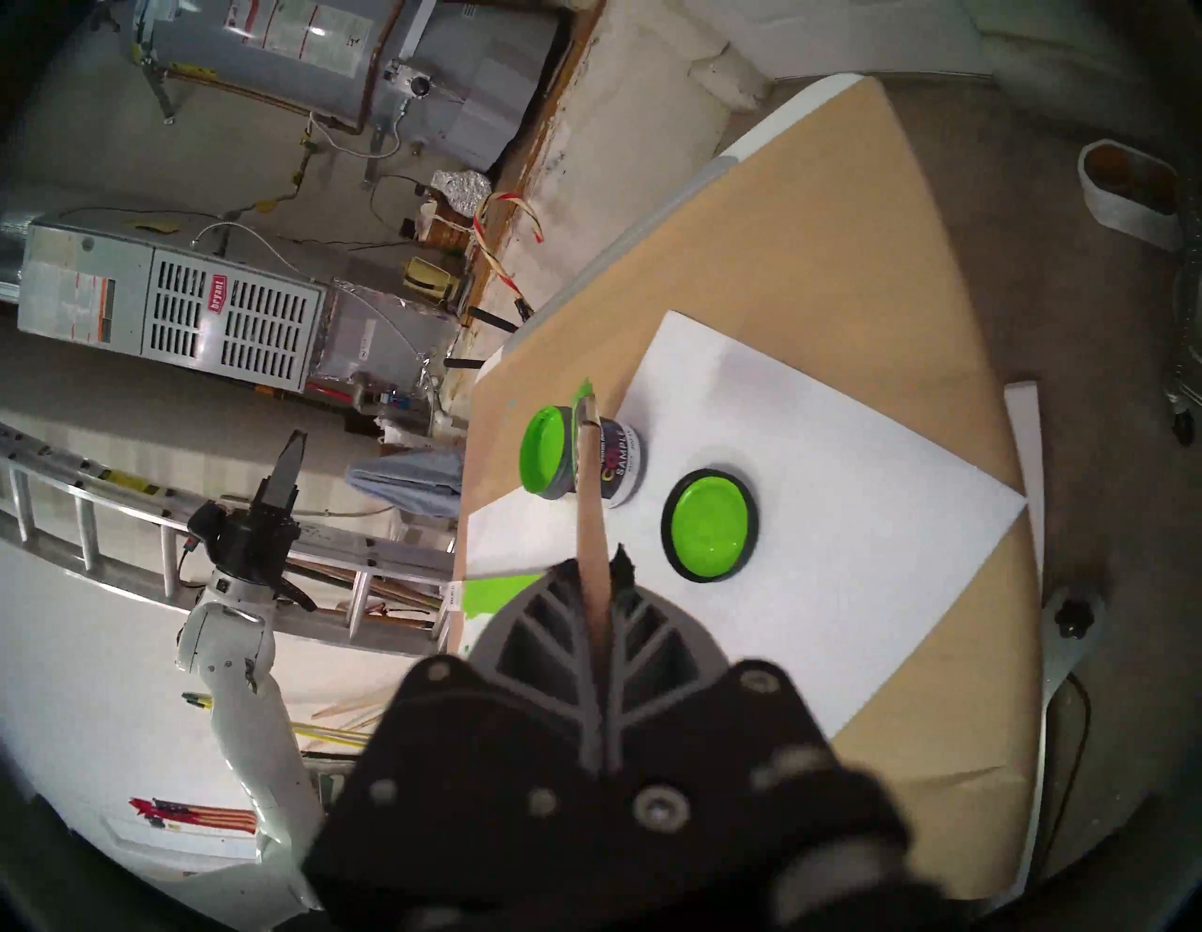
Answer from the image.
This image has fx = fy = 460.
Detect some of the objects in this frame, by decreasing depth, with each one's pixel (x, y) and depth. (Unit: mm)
- blue cloth: [426, 483], 1423 mm
- gray water heater: [463, 78], 1215 mm
- green paint can: [545, 467], 366 mm
- green paint can: [709, 525], 292 mm
- white paper sheet: [871, 530], 214 mm

